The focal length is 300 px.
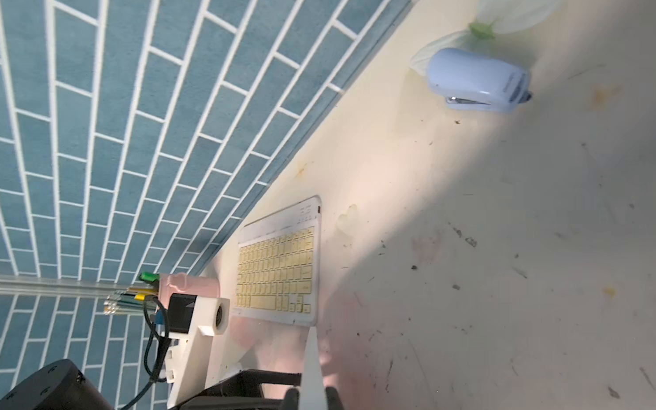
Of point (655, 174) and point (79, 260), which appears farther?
point (79, 260)

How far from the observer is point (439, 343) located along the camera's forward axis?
0.220 meters

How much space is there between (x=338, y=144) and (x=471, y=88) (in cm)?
17.8

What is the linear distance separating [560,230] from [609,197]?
2.6 centimetres

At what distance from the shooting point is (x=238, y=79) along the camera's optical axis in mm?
378

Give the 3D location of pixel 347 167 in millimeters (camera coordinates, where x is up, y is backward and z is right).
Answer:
(39, -349, 21)

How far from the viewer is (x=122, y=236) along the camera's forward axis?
59.4 centimetres

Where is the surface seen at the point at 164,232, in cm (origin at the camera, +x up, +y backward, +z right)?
(-5.7, -61.5, -35.8)

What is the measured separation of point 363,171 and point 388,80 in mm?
91

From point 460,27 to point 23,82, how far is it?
461 mm

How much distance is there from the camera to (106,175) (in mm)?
454

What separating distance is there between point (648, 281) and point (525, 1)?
0.609ft

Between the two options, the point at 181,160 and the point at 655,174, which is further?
the point at 181,160

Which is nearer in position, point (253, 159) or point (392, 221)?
point (392, 221)

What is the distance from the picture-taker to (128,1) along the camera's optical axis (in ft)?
0.950

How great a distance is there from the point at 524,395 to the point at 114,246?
742mm

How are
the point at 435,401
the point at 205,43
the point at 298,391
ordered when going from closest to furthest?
1. the point at 298,391
2. the point at 435,401
3. the point at 205,43

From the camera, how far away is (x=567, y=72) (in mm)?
201

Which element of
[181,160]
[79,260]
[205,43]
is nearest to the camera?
[205,43]

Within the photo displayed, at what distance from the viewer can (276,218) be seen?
17.92 inches

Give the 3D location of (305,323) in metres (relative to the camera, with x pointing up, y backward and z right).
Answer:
(-0.133, -0.345, -0.028)

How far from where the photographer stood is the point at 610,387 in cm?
15.1

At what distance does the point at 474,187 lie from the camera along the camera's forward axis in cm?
22.7
